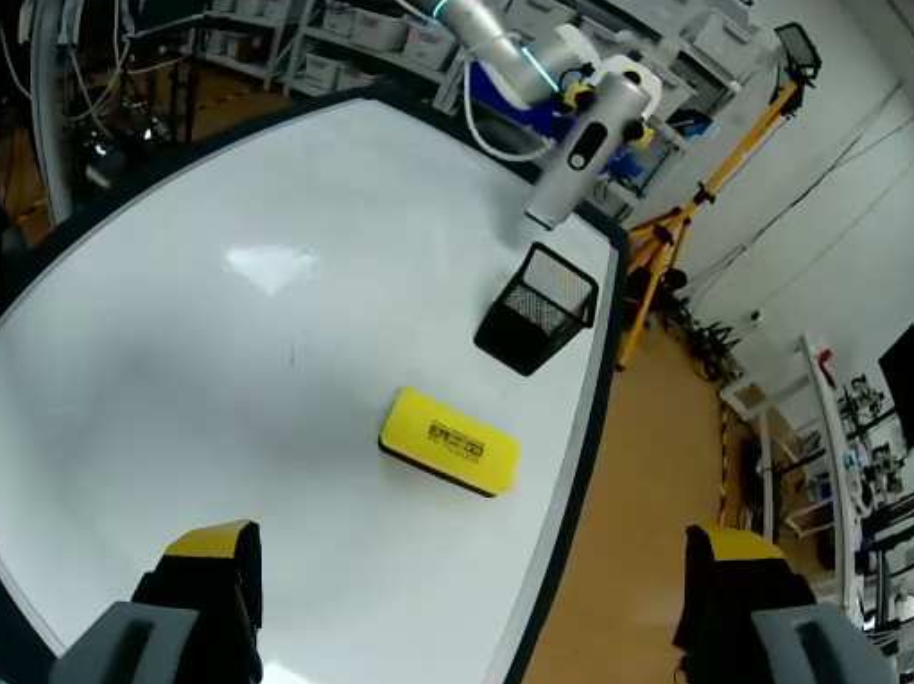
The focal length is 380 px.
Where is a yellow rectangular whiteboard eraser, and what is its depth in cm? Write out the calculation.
Pixel: (438, 439)
Opposite edges: (390, 416), (514, 476)
Span in the image = sqrt((514 - 390)^2 + (476 - 416)^2) = 138 px
Actual span ≈ 10.7 cm
Depth = focal length * actual span / span in the image = 380 * 10.7 / 138 = 29.5 cm
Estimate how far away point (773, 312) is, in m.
2.10
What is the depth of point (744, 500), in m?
1.74
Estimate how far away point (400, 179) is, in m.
0.48
